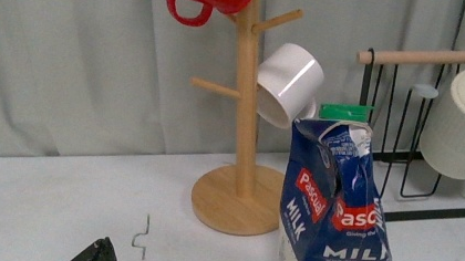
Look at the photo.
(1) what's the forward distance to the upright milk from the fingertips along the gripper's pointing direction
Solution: Roughly 13.9cm ahead of the tips.
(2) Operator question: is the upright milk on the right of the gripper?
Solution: Yes.
